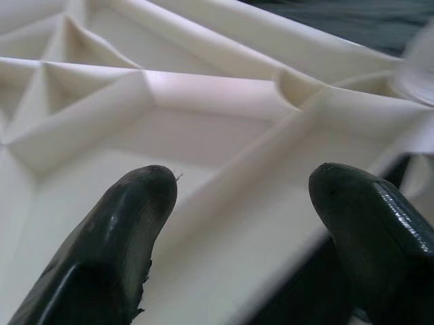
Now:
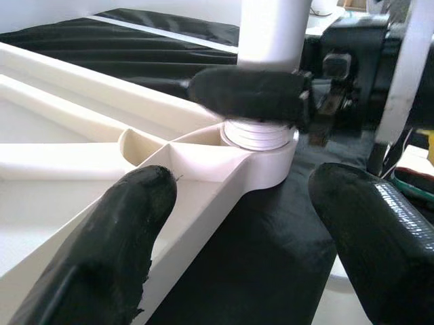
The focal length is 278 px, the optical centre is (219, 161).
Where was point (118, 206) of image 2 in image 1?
on the gripper
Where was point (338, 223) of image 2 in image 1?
on the gripper
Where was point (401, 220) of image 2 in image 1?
on the gripper
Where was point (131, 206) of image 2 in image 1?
on the gripper
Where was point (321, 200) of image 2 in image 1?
on the gripper
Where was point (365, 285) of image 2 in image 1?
on the gripper
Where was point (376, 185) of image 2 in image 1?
on the gripper
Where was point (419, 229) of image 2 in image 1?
on the gripper
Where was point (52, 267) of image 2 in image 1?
on the gripper
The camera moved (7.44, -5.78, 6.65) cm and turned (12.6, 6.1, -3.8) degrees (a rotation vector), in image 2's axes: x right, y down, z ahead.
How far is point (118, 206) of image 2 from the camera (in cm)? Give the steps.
Same point in image 1: it moves with the camera, so can't triangulate
Depth by eye: about 6.8 cm
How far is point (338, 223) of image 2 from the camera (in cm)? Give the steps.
Same point in image 1: it moves with the camera, so can't triangulate
Depth by eye: about 8.1 cm
